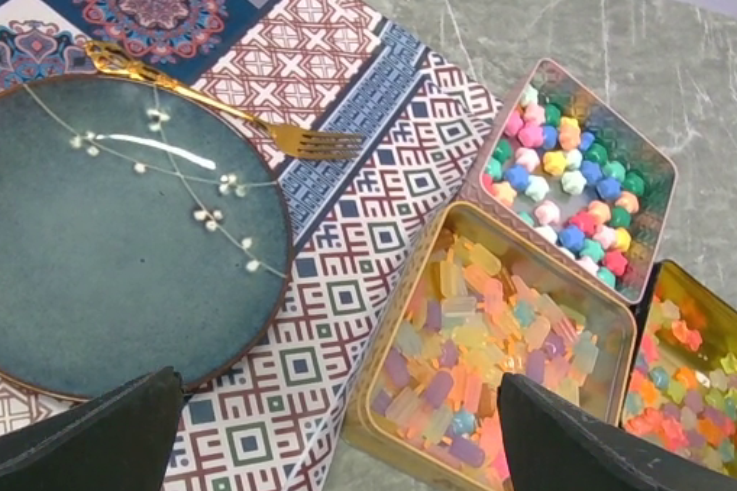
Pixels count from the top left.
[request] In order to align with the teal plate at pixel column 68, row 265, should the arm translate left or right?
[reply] Left
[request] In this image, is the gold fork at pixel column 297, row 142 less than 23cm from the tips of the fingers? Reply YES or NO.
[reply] NO
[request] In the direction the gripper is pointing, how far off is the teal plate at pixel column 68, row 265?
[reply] 15.3cm
